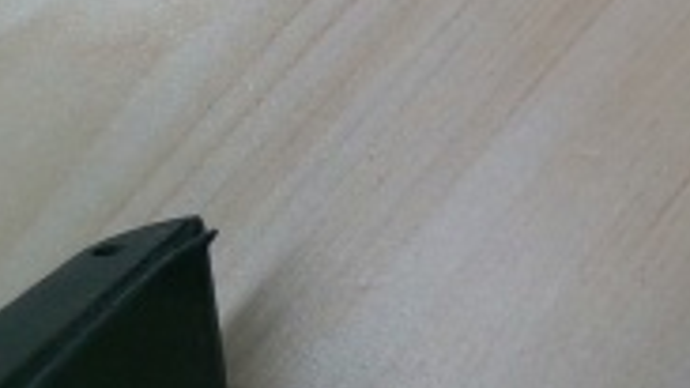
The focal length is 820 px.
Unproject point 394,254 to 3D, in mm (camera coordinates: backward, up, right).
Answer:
(-104, -8, 7)

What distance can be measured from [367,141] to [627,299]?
41 mm

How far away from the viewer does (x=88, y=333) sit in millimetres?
68

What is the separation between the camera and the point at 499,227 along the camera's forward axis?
10.3 centimetres

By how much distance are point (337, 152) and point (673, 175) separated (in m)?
0.04

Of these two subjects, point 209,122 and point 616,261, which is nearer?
point 616,261

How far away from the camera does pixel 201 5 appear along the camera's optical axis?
0.13 meters

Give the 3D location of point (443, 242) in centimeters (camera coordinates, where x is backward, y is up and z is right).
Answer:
(-10.4, -0.6, 1.3)

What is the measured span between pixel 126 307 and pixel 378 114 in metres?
0.05

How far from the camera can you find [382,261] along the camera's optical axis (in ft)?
0.34

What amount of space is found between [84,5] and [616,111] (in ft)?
0.27

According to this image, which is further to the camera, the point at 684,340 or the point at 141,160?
the point at 141,160

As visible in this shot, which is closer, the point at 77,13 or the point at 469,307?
the point at 469,307

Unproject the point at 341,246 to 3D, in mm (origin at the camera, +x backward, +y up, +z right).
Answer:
(-106, -7, 0)

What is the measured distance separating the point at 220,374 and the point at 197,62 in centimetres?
5.0

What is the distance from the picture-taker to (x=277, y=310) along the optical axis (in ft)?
0.34

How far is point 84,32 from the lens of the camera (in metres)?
0.13

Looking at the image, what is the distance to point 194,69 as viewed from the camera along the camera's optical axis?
0.12 metres

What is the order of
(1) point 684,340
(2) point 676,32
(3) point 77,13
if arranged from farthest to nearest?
1. (3) point 77,13
2. (2) point 676,32
3. (1) point 684,340

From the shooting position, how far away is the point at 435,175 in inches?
4.27

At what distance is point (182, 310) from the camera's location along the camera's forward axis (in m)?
0.08

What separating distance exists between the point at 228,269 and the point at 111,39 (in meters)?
0.04

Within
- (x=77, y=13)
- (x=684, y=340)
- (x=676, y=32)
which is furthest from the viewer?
(x=77, y=13)
